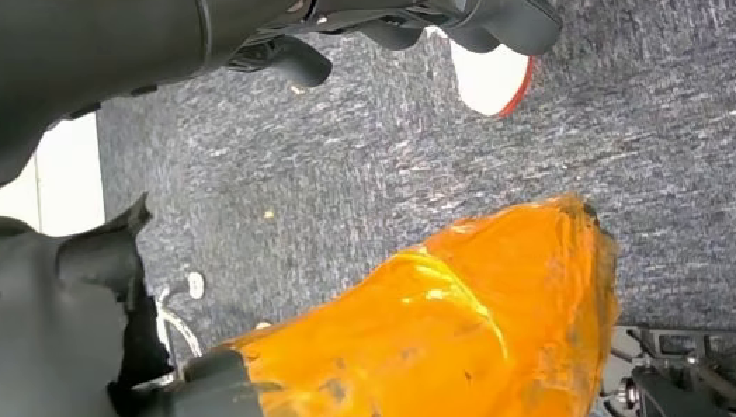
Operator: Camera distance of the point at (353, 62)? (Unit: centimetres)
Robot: 83 centimetres
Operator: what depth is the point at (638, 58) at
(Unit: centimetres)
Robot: 57 centimetres
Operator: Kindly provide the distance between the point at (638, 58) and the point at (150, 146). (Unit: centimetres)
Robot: 94 centimetres
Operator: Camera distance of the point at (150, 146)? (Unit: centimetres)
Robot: 121 centimetres
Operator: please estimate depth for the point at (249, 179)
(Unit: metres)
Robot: 1.00 metres
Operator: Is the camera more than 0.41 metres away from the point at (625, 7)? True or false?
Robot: true
